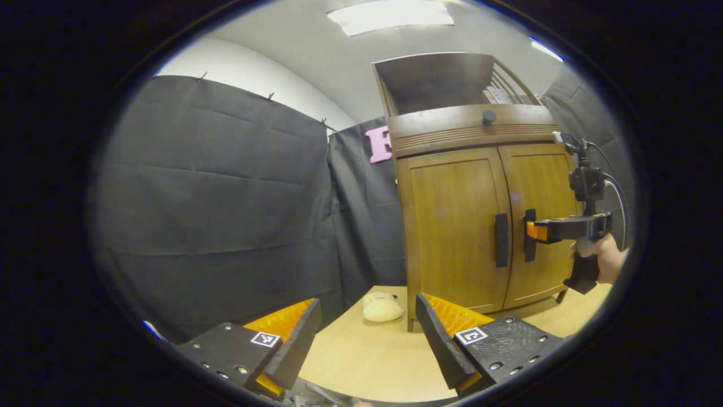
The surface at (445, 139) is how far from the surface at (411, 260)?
26.5 cm.
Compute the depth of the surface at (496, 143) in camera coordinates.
24.7 cm.
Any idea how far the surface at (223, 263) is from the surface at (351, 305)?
66.2 cm.
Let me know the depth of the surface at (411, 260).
31.4 cm.
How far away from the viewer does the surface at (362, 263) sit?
82.3 cm.
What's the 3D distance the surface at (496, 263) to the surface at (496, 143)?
25.4 cm.
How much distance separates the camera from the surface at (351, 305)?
80.5 cm.
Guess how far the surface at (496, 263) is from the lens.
25.3 cm.
